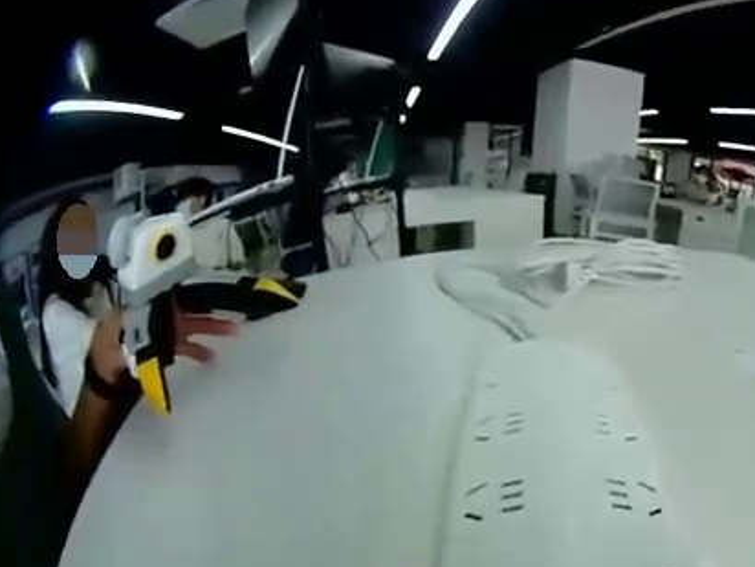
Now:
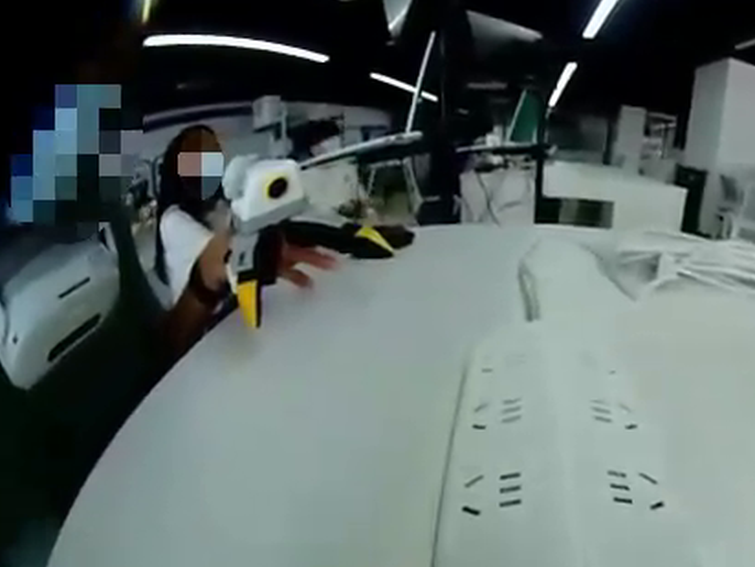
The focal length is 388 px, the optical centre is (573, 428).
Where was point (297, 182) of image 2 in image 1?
[185, 238]
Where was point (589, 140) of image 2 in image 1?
[434, 163]
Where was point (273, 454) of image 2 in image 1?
[252, 562]
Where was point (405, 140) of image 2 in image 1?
[277, 186]
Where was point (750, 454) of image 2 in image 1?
[729, 430]
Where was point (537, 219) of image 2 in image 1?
[402, 251]
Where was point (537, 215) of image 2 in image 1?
[402, 247]
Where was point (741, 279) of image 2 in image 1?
[641, 274]
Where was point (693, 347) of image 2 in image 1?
[632, 346]
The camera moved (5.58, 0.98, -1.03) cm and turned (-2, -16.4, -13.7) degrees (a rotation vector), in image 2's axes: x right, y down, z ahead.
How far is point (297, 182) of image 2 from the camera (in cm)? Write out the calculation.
Same point in image 1: (185, 238)
Lens distortion: too large to triangulate
Depth by eye ≈ 26.0 cm
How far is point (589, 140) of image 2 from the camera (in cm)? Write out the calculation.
Same point in image 1: (434, 163)
Lens distortion: too large to triangulate
Depth by eye ≈ 382.4 cm
